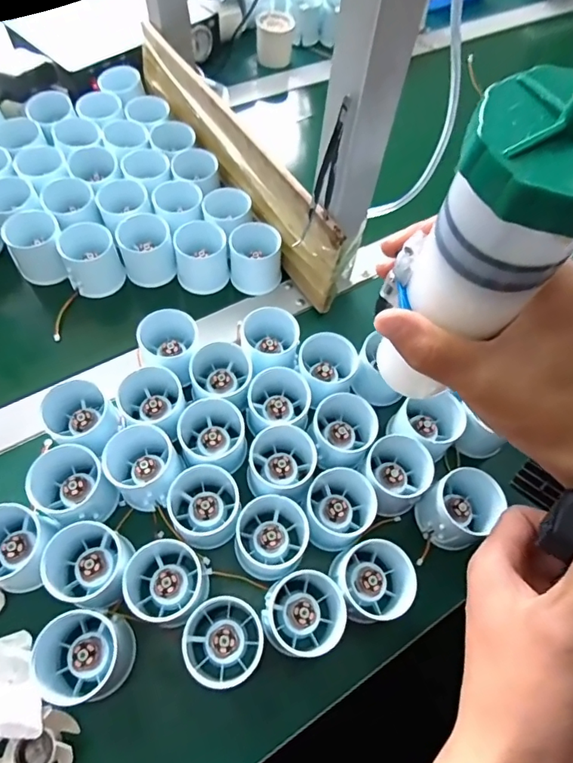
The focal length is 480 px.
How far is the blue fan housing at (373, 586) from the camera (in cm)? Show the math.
Opposite edges: (330, 576), (416, 576)
True span: about 6.4 cm
Apparent span = 416 - 330 = 86 px
Depth = focal length * true span / apparent span = 480 * 6.4 / 86 = 35.7 cm
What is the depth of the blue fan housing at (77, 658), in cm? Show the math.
Opposite edges: (31, 657), (136, 657)
True span: about 7.1 cm
Apparent span = 136 - 31 = 105 px
Depth = focal length * true span / apparent span = 480 * 7.1 / 105 = 32.5 cm
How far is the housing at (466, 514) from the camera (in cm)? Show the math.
Opposite edges: (491, 476), (431, 542)
True span: about 7.1 cm
Apparent span = sqrt((491 - 431)^2 + (542 - 476)^2) = 89 px
Depth = focal length * true span / apparent span = 480 * 7.1 / 89 = 38.3 cm
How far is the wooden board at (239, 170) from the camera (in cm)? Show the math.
Opposite edges: (143, 23), (338, 285)
True span: about 35.1 cm
Apparent span = sqrt((338 - 143)^2 + (285 - 23)^2) = 327 px
Depth = focal length * true span / apparent span = 480 * 35.1 / 327 = 51.5 cm
